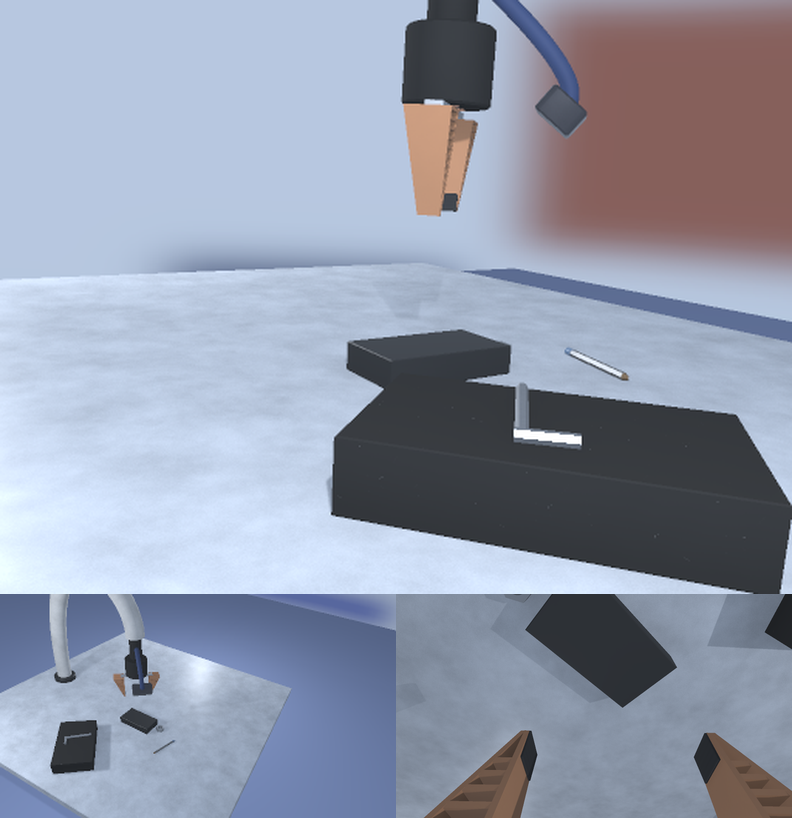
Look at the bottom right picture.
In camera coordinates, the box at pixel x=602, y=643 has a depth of 19.5 centimeters.
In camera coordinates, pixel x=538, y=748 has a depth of 32.7 centimeters.
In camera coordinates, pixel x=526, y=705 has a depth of 27.4 centimeters.
